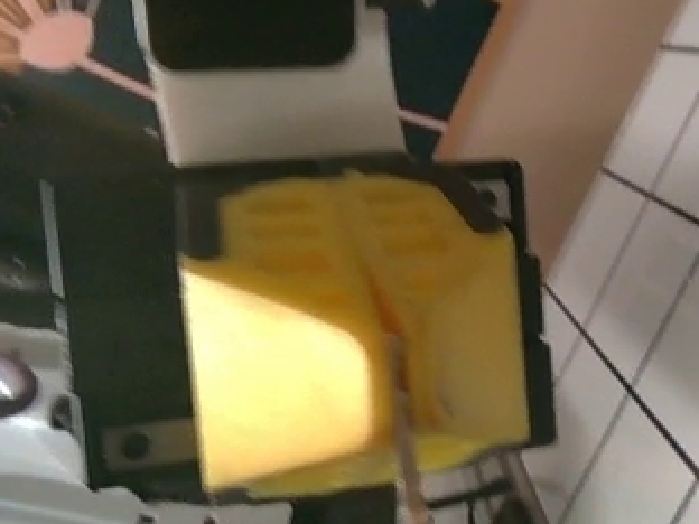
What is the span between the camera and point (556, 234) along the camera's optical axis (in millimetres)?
714

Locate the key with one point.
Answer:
[404,496]

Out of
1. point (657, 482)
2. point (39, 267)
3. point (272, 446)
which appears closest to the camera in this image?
point (272, 446)

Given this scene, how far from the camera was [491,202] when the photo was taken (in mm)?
201

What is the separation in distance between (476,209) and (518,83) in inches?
23.06

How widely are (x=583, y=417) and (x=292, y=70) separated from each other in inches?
15.80

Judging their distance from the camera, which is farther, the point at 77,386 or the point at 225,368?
the point at 77,386

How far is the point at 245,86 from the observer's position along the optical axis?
0.18 m

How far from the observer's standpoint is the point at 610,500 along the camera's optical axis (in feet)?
1.49

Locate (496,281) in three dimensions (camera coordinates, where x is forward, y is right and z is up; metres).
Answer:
(0.129, 0.022, -0.003)

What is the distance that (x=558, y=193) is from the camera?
0.73m

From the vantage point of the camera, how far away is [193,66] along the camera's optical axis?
17.8cm

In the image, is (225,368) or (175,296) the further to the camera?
(175,296)

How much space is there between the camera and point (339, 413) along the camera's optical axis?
4.51 inches

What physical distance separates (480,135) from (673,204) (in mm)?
231

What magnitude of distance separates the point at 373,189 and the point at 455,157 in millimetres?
573

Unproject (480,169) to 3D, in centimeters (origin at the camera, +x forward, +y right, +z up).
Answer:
(20.6, 3.1, 2.2)

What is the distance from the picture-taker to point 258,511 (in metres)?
0.44
